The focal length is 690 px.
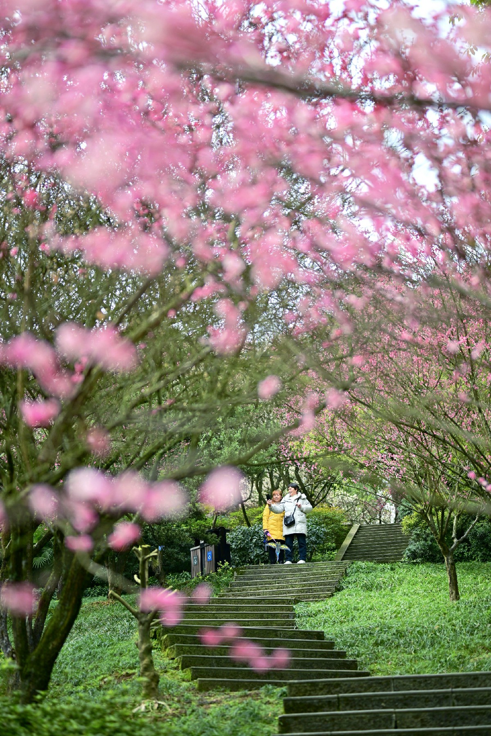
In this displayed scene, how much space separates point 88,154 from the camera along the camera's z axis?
6.55m

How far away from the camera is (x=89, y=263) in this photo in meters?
7.11

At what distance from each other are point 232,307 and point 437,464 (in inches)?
217

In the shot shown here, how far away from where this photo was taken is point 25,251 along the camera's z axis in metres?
6.89

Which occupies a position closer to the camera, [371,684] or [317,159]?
[317,159]

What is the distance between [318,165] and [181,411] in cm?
337

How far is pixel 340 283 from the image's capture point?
7.92 meters

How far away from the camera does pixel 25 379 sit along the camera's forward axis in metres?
6.51

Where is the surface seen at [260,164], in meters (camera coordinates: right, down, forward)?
(0.12, -1.63, 5.54)

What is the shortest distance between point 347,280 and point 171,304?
3.26 m

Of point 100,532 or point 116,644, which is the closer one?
point 100,532

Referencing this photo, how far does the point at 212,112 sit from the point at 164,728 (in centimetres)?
532

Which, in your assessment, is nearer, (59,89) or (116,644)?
(59,89)

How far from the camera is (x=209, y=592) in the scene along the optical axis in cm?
1506

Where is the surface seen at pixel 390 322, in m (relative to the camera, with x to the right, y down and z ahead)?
(1.68, -0.53, 8.05)

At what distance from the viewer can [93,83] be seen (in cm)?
520

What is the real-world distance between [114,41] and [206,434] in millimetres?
9510

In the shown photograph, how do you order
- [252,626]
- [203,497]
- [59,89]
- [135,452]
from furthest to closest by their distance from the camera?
1. [203,497]
2. [252,626]
3. [135,452]
4. [59,89]

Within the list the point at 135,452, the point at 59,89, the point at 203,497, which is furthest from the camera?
the point at 203,497

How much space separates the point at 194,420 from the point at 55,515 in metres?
2.34

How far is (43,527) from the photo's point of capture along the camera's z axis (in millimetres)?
17062

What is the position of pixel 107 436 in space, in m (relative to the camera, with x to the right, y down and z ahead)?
(-1.47, 0.73, 7.38)

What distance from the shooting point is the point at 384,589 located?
47.8 feet
